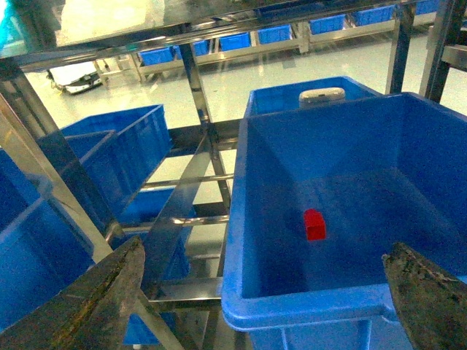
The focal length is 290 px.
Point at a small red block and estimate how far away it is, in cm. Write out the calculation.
Position in the image: (315, 224)
Endpoints: (312, 209), (317, 240)
Apparent span = sqrt((317 - 312)^2 + (240 - 209)^2) = 31 px
Actual span ≈ 5.7 cm
Depth = focal length * actual span / apparent span = 290 * 5.7 / 31 = 53.3 cm
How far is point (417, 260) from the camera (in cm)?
8.5
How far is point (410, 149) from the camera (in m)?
0.60
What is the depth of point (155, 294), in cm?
47.4
